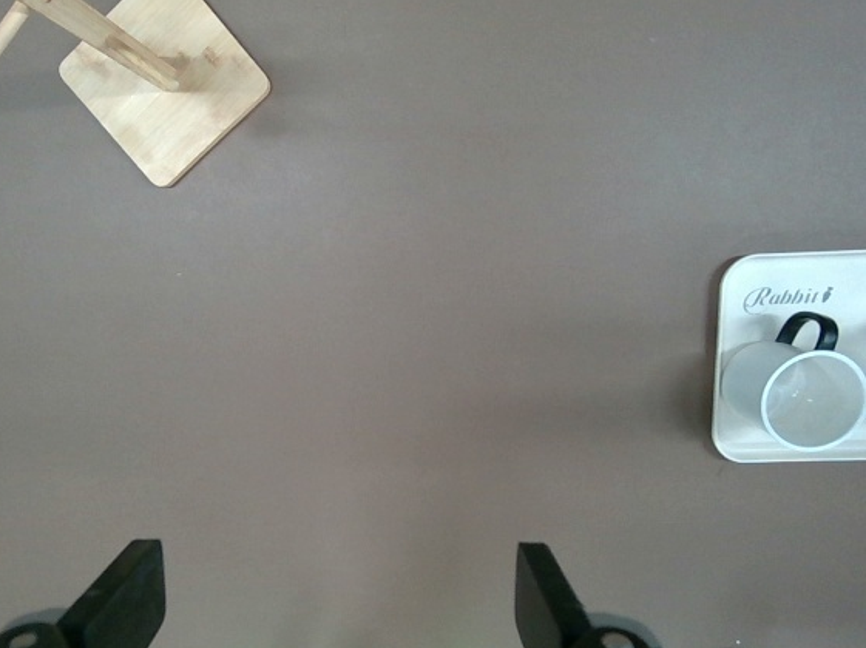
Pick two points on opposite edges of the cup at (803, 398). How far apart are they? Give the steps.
Physical size ≈ 11.2 cm
Endpoints: (767, 341), (834, 445)
Size in pixels = sqrt((834 - 767)^2 + (445 - 341)^2) = 124 px
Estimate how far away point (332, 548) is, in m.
0.689
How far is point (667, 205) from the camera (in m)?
0.604
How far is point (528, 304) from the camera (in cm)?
62.9
